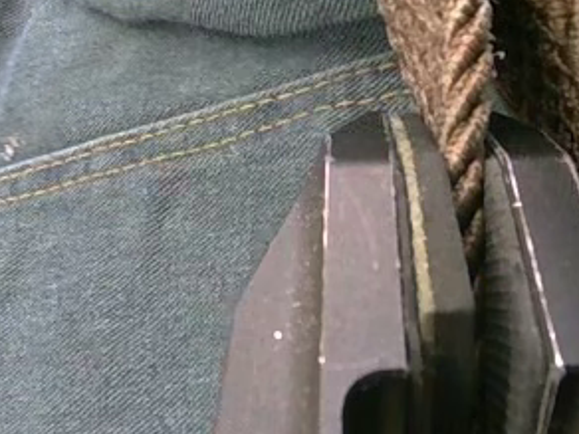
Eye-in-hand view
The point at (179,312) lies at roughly 6 in from the camera.
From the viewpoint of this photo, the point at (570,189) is 3 in away.
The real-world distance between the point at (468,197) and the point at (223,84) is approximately 4 in.
